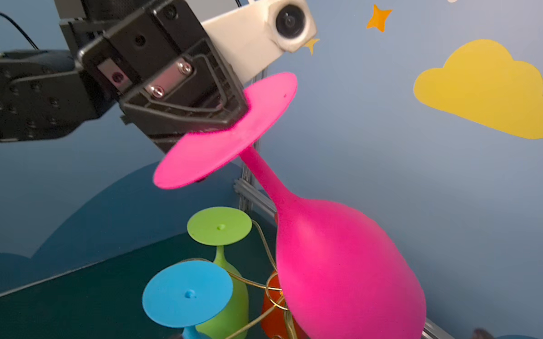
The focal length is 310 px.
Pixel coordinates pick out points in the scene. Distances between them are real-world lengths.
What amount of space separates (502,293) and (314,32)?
59.0cm

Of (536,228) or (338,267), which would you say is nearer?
(338,267)

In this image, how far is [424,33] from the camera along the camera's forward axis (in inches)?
21.84

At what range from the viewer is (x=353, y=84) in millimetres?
702

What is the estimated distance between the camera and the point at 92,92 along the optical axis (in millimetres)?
268

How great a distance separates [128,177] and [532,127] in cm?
88.1

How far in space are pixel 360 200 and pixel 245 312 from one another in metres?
0.418

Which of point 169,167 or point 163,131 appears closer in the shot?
point 169,167

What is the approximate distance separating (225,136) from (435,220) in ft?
1.933

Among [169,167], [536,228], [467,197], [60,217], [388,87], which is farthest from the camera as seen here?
[60,217]

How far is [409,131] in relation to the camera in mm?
610

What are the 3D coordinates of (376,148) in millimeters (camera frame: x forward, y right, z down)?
(679, 247, -46)

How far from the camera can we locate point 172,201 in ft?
3.109

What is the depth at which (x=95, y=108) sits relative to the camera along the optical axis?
270mm

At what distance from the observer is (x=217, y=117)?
0.166 metres

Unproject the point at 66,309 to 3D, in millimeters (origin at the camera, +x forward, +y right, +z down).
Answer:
(688, -396, 261)

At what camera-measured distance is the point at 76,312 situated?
2.232 feet

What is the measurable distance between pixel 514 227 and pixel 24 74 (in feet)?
2.203

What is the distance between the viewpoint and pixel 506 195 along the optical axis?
1.592 feet

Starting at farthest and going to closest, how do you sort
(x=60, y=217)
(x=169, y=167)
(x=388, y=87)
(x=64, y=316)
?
(x=60, y=217) → (x=64, y=316) → (x=388, y=87) → (x=169, y=167)

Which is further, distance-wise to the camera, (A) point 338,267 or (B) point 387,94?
(B) point 387,94

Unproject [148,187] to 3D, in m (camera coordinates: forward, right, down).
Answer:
(0.889, -0.317, 0.044)

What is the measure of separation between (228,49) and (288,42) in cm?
4.2
